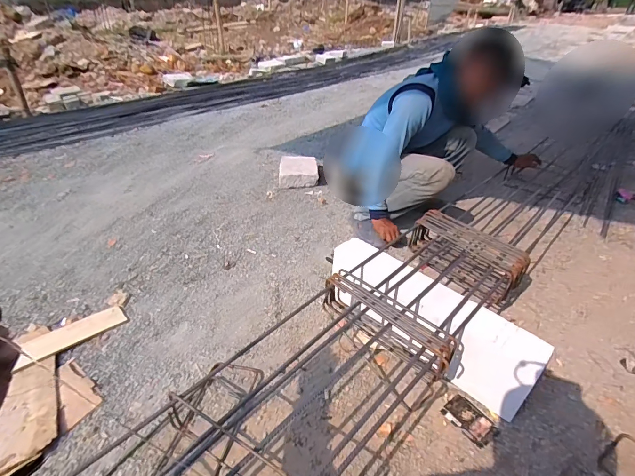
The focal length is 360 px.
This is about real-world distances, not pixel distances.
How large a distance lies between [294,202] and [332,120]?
39.10 inches

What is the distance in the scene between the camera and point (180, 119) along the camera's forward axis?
2214 millimetres

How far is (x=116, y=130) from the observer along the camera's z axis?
6.803ft

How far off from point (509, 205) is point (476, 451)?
1067mm

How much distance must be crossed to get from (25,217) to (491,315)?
1.610m

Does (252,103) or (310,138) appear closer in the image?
(310,138)

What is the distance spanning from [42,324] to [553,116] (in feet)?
8.517

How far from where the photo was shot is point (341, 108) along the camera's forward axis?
8.206 ft

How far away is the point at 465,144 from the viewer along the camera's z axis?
1.321m

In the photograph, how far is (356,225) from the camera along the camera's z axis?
1392 mm

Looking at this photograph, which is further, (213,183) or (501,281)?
(213,183)

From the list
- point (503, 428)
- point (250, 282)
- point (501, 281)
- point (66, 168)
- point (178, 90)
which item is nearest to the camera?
point (503, 428)

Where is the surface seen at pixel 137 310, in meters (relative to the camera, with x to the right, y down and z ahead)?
(-0.528, 0.213, 1.066)

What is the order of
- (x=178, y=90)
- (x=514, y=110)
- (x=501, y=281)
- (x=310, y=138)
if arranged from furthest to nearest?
(x=178, y=90) > (x=514, y=110) > (x=310, y=138) > (x=501, y=281)

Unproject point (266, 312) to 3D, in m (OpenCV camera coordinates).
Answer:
(-0.152, 0.222, 1.091)

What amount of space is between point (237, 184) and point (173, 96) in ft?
4.165

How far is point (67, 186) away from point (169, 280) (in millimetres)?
776

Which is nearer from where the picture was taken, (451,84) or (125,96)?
(451,84)

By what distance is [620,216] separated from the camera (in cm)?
148.8

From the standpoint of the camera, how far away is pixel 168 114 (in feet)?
7.460

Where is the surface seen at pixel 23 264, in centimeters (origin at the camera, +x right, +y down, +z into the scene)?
(-95.6, 8.5, 118.2)

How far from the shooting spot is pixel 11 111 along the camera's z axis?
202.3cm

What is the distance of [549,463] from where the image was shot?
0.777 metres
